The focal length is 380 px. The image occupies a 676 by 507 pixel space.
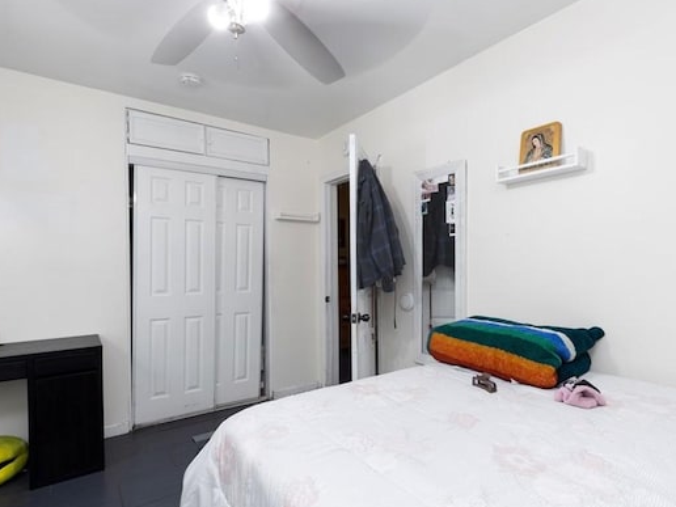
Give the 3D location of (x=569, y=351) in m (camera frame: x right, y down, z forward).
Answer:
(0.91, 0.39, 1.44)

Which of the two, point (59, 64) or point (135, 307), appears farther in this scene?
point (135, 307)

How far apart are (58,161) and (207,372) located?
1.90 metres

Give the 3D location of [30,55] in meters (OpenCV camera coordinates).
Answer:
(-1.83, -1.18, 2.35)

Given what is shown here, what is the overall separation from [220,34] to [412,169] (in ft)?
4.67

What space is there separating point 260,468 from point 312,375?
282cm

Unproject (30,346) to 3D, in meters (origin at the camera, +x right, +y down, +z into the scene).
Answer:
(-1.87, 0.57, 2.37)

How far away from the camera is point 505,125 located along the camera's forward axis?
2.08 m

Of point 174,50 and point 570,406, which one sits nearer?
point 570,406

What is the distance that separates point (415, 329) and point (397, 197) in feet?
3.19

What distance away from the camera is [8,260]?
2501 mm

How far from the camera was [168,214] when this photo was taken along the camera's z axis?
307 centimetres

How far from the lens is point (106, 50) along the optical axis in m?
2.27

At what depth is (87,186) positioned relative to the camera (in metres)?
2.76

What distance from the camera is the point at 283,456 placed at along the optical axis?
0.97 m

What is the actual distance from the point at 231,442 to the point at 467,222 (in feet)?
5.77

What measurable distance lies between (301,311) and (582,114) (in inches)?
108

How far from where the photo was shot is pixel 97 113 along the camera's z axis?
9.19ft

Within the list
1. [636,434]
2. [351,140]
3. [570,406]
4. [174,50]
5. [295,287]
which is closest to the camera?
[636,434]

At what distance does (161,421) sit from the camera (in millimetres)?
3009

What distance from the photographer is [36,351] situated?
2.22 metres

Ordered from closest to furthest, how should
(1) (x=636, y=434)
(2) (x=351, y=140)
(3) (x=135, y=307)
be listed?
(1) (x=636, y=434) → (2) (x=351, y=140) → (3) (x=135, y=307)

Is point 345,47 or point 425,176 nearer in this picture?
point 345,47
